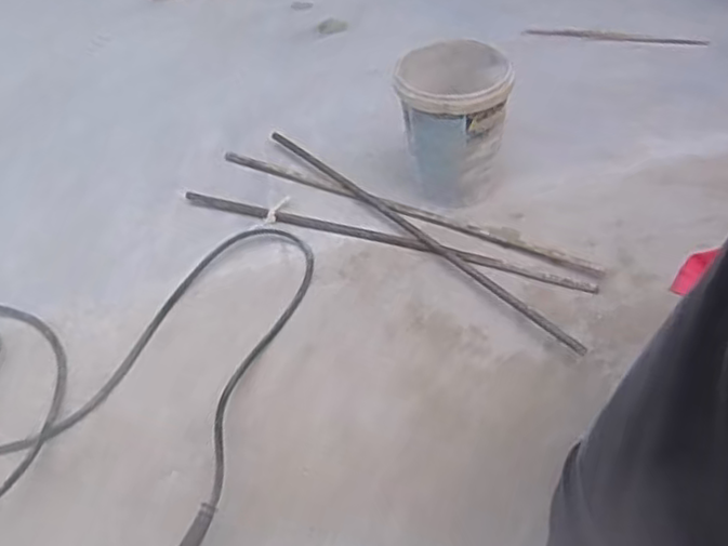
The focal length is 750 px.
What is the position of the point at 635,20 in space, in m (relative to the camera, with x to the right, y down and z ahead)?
(0.391, -0.363, 1.023)

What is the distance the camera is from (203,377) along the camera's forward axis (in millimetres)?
719

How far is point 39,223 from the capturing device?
863 mm

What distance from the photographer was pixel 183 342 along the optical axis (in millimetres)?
745

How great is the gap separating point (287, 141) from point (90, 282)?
27.4 cm

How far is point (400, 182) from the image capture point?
854 millimetres

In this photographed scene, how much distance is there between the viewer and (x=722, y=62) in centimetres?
94.4

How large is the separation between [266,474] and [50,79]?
0.703 meters

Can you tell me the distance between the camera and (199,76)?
3.416ft

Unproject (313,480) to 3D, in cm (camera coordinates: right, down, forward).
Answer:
(-4.0, 17.4, 64.1)

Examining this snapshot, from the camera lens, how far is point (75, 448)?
685 millimetres

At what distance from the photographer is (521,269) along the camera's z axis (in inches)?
29.43

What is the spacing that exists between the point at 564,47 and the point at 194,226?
0.549 metres

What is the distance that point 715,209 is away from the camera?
2.528 feet

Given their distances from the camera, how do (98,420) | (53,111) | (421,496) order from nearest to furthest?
(421,496), (98,420), (53,111)

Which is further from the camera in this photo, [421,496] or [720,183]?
[720,183]

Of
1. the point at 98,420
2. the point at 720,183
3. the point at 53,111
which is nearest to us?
the point at 98,420

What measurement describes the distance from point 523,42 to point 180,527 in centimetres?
73.9

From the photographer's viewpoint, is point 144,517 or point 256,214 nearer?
point 144,517

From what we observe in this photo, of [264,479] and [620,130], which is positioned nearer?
[264,479]

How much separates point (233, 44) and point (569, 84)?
0.488m

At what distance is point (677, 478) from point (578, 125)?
68.8 centimetres

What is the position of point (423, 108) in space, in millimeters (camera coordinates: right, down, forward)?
(60, -160, 717)
